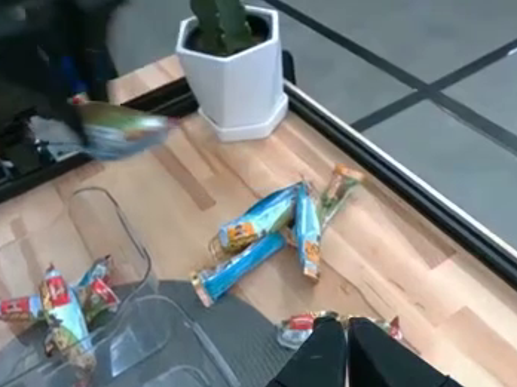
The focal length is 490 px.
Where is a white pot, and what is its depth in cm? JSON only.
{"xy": [236, 83], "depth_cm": 61.9}
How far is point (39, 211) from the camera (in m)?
0.65
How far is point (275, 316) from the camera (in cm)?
51.4
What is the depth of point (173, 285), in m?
0.55
